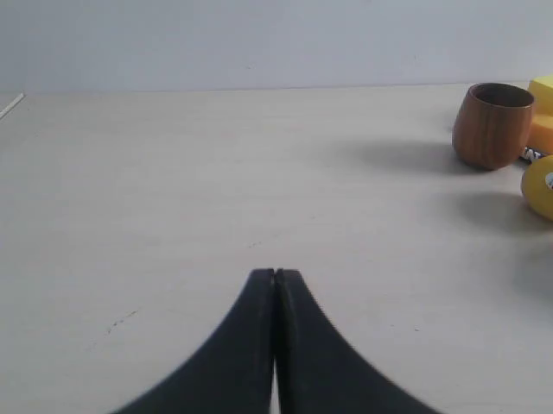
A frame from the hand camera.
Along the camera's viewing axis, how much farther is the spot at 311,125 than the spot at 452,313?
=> Around 0.244m.
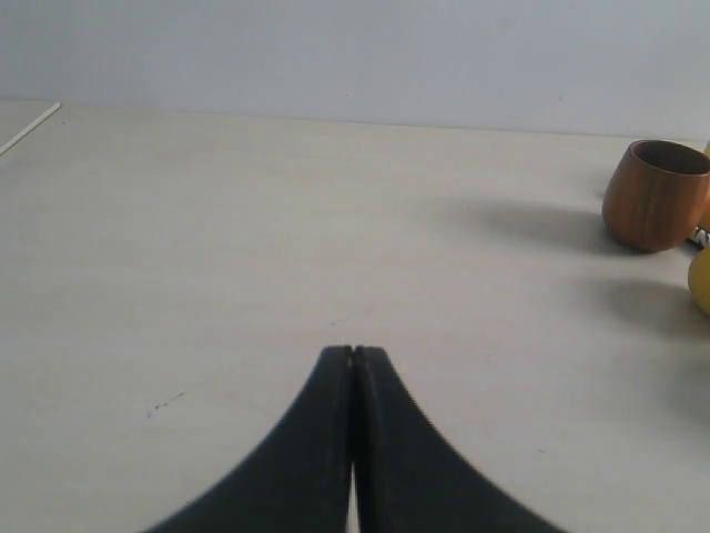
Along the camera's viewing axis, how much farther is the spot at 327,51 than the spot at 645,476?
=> Around 0.322m.
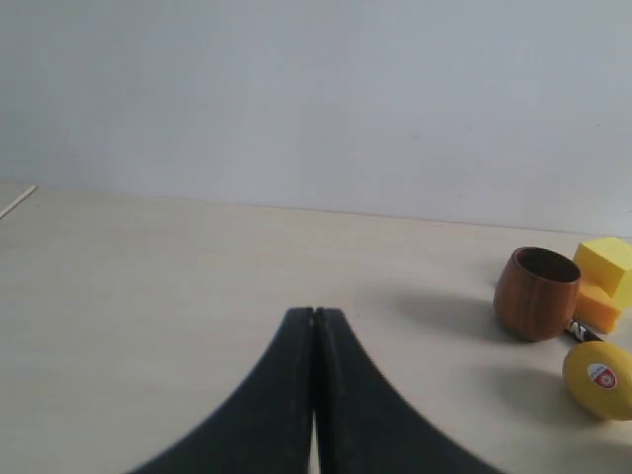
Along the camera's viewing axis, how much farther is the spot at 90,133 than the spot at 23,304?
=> Around 0.173m.
